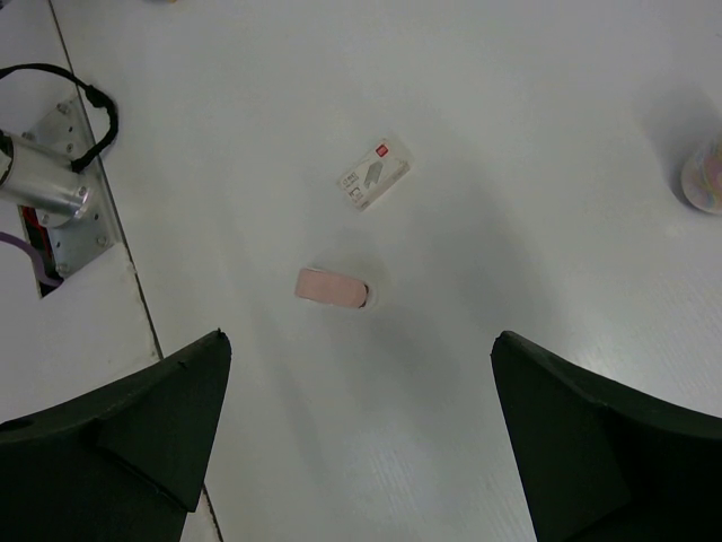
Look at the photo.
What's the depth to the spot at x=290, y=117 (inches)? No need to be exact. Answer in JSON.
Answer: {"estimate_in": 16}
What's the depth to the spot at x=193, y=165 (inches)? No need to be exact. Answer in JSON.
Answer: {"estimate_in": 17}
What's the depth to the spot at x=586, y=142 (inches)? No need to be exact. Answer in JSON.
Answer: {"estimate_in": 13}
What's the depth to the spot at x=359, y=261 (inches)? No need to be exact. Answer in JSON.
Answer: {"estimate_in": 15}
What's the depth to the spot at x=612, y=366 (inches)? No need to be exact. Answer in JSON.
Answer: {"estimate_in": 12}
